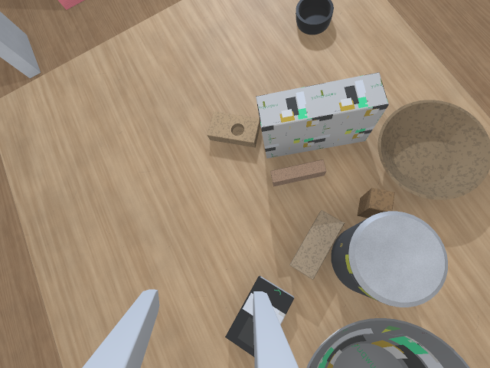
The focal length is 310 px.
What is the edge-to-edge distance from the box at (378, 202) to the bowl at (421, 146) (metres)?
0.017 meters
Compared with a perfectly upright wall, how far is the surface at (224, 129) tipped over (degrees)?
90°
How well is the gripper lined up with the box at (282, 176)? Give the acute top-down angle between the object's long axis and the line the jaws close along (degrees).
12°
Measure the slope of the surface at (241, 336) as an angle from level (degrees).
0°
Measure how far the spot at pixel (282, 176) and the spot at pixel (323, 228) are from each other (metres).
0.076 meters
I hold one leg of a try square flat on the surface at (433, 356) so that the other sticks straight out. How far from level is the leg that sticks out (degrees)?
26°
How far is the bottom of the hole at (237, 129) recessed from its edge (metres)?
0.009 meters
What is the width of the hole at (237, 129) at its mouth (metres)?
0.017 meters
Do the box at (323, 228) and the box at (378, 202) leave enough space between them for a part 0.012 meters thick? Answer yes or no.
yes
